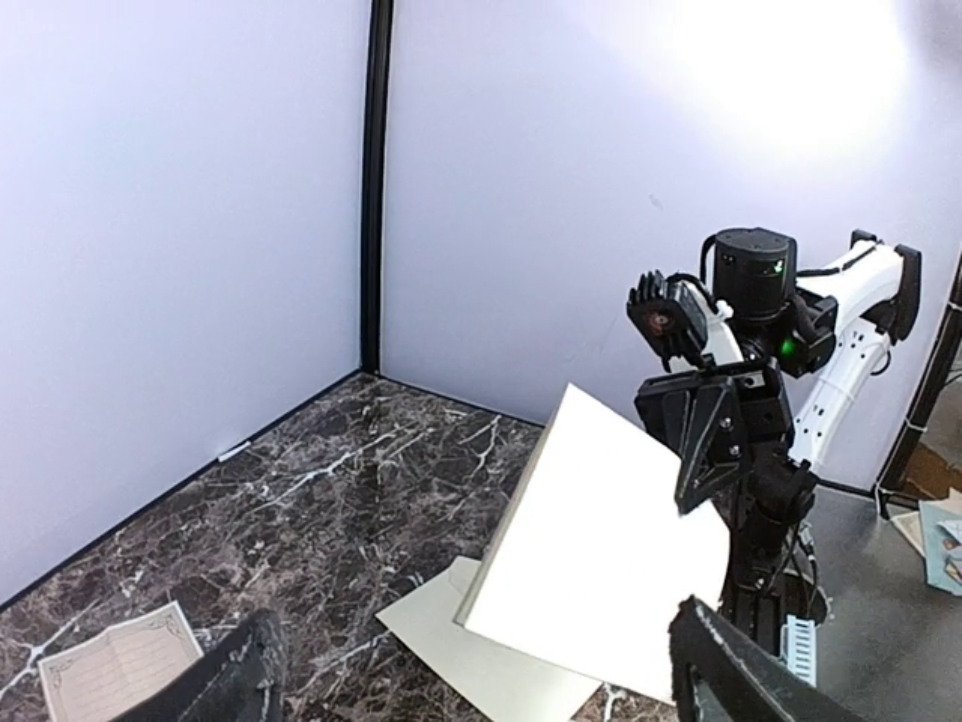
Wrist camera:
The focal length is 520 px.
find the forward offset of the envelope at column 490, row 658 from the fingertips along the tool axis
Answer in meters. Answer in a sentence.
The forward offset of the envelope at column 490, row 658 from the gripper's fingertips along the tool axis is 0.237 m.

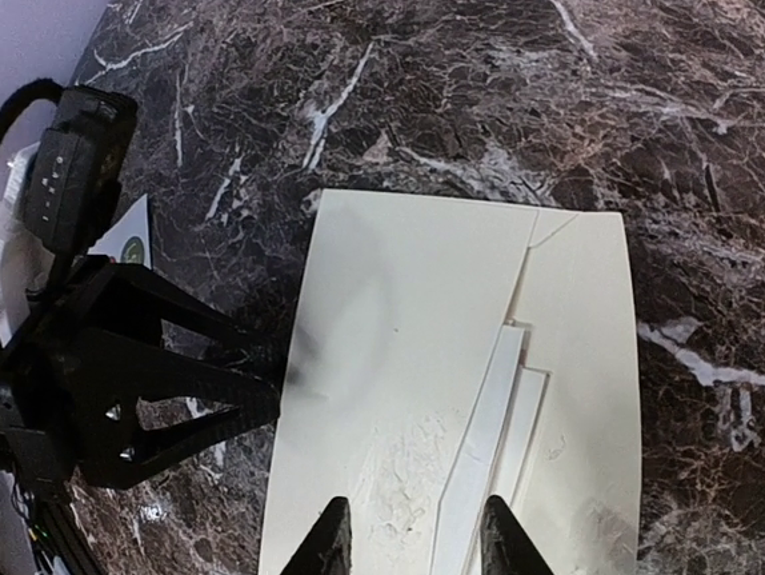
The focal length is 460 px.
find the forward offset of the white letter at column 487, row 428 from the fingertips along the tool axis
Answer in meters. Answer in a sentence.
The forward offset of the white letter at column 487, row 428 from the gripper's fingertips along the tool axis is 0.053 m.

